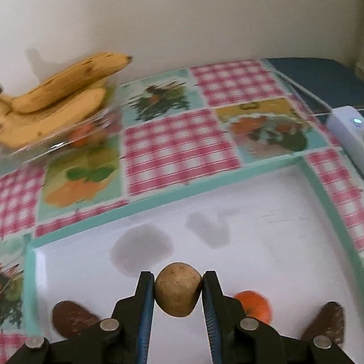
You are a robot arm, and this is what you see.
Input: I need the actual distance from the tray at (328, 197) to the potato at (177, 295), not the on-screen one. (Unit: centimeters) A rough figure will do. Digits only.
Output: 16
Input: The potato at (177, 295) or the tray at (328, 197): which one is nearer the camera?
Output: potato
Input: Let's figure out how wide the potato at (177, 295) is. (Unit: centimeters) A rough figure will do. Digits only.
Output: 2
